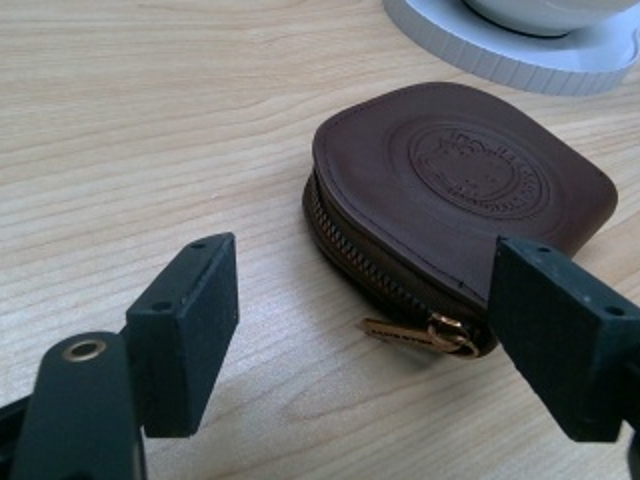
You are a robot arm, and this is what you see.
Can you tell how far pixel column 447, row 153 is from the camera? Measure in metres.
0.148 metres
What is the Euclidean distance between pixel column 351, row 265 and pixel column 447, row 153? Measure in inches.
2.1 inches
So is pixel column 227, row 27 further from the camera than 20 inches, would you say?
No
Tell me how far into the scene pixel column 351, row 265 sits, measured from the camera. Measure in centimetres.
13.3 centimetres
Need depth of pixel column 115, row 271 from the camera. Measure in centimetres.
13.3 centimetres
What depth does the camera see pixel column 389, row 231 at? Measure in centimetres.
12.1 centimetres
